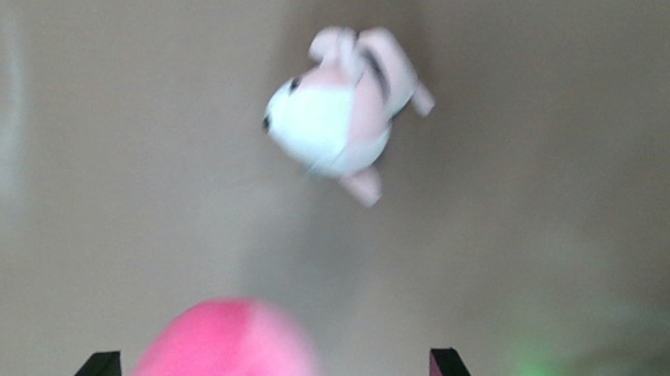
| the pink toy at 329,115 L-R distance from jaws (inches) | 1.2 right |
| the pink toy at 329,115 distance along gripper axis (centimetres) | 29.8 |
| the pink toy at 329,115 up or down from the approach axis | up |
